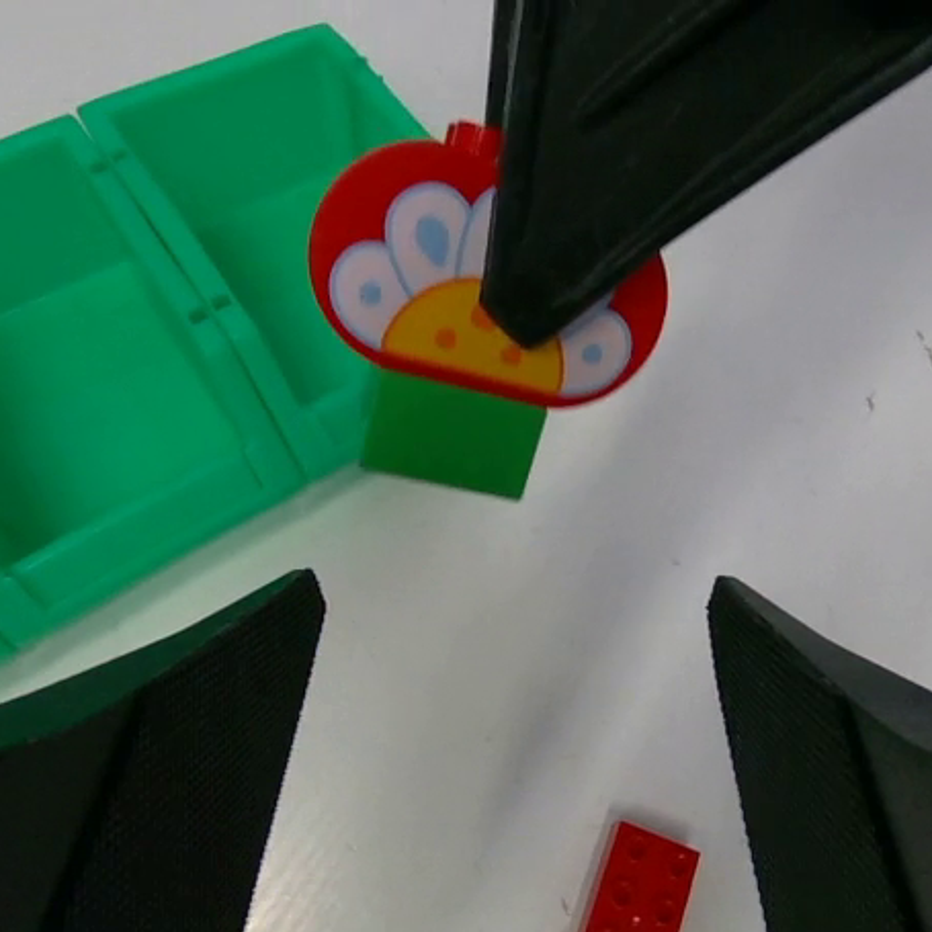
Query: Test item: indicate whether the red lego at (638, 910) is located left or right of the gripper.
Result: right
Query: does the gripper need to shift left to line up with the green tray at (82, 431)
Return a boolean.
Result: true
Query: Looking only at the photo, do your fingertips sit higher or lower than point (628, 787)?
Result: higher
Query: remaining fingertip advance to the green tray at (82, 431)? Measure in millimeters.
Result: 163
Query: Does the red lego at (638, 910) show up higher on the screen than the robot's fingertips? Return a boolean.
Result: false
